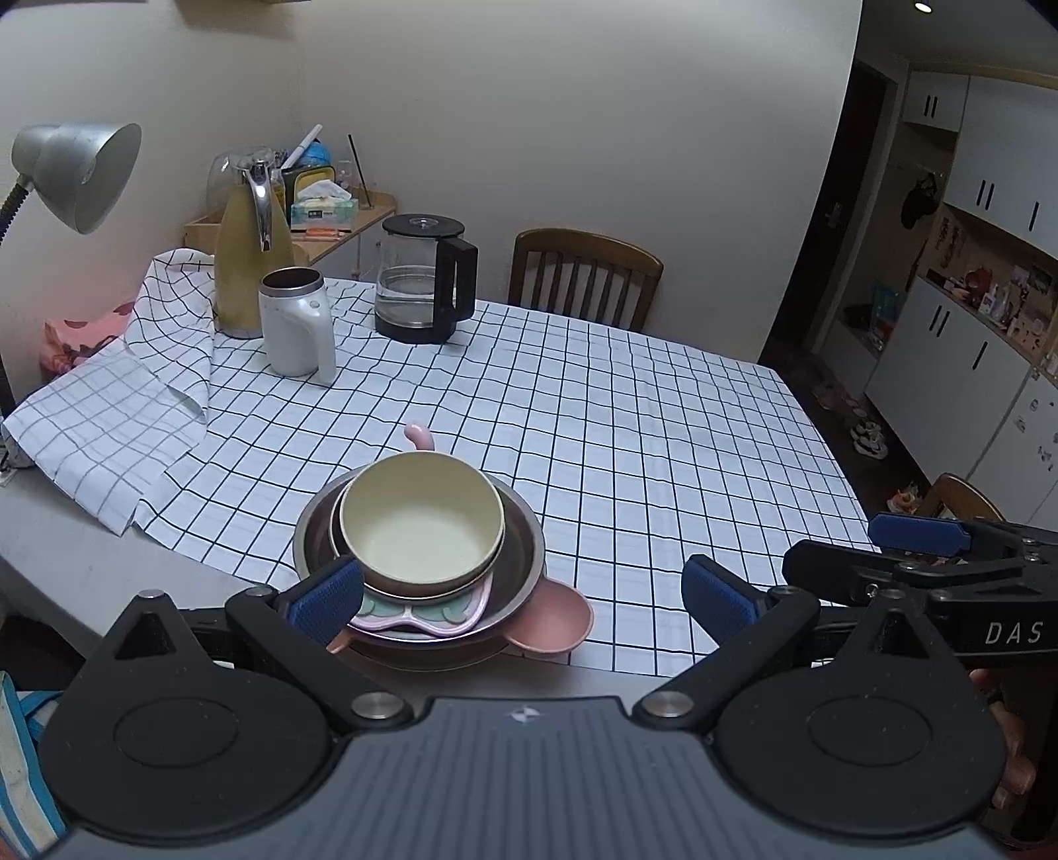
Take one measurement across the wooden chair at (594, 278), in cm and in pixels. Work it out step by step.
Physical size ≈ 44.7 cm
Edge pixels: (512, 260), (657, 292)
Size in the image = √((657 − 512)² + (292 − 260)²) = 148 px
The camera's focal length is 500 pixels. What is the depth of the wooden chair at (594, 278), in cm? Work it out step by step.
Distance = focal length × physical size ÷ size in the image = 500 × 44.7 ÷ 148 = 151.0 cm
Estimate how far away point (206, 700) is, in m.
0.052
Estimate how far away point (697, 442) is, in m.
0.669
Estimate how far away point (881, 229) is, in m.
2.368
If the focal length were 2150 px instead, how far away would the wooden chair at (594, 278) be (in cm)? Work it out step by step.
Distance = focal length × physical size ÷ size in the image = 2150 × 44.7 ÷ 148 = 649.4 cm
